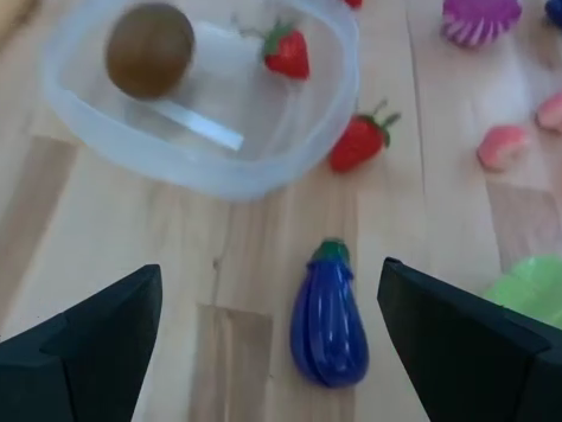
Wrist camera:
Query: To keep a tool well away from the small red strawberry at pixel x=364, y=138, on which side of the brown fruit at pixel x=151, y=43 should it wait, left or right in the image?
Result: left
Query: Moving a pointer rightward across the image, is the toy eggplant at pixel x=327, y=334 reached after the brown fruit at pixel x=151, y=43?
Result: yes
